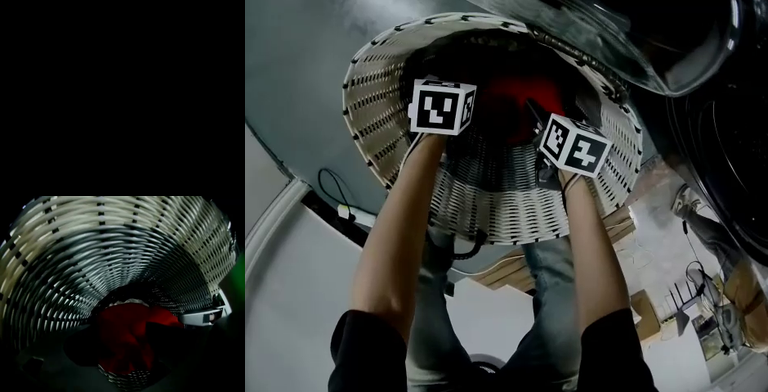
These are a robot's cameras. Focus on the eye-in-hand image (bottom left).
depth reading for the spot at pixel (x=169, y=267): 134 millimetres
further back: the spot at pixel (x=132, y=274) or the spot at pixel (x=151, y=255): the spot at pixel (x=132, y=274)
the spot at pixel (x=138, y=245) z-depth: 73 millimetres
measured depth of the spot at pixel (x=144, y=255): 100 millimetres
